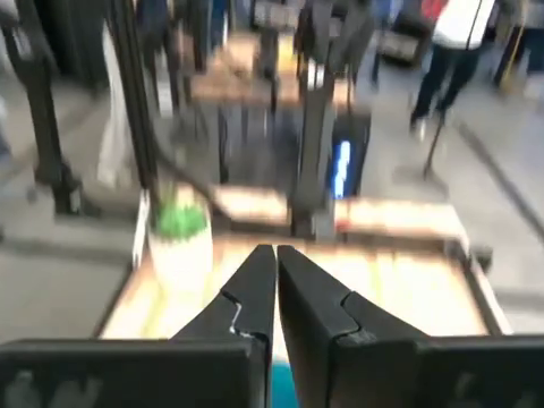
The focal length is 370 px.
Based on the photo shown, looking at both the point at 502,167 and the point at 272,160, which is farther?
the point at 502,167

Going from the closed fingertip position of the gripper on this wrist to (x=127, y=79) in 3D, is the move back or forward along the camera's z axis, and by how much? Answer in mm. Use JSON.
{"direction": "forward", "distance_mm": 563}

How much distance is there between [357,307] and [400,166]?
3.124 meters

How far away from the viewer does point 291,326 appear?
0.283 feet

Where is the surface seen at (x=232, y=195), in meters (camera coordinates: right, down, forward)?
(-0.109, -0.023, 1.013)

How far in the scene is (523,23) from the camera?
4132 mm

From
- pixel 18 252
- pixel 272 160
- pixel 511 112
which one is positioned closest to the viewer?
pixel 18 252

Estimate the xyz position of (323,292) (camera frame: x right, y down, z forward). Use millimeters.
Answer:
(10, 18, 76)

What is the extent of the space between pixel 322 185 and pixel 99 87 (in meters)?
3.790

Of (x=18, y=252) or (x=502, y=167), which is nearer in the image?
(x=18, y=252)

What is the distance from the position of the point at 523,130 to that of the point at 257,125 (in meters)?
2.516

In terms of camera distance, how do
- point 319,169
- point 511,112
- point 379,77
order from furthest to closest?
point 379,77 > point 511,112 > point 319,169

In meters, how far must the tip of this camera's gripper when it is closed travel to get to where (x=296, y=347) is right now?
0.030

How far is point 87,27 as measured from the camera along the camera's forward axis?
11.292 feet

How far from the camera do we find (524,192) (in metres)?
2.778

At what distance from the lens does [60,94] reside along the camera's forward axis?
3.700 meters

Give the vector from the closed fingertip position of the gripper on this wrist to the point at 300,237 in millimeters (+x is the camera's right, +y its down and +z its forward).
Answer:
(65, 63, 797)

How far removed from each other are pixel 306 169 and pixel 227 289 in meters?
0.714

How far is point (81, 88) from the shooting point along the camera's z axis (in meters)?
3.853

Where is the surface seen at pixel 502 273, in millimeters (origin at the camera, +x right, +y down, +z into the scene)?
(1276, 387, 2126)

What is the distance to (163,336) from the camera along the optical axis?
68.3 centimetres

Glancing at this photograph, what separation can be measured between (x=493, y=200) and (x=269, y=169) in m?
1.591

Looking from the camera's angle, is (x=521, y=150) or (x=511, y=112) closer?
(x=521, y=150)

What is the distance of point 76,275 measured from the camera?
1825 millimetres

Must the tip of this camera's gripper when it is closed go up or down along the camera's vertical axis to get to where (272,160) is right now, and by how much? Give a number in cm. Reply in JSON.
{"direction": "up", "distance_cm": 34.3}

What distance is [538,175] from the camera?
297.1cm

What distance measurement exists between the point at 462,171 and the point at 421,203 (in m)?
0.632
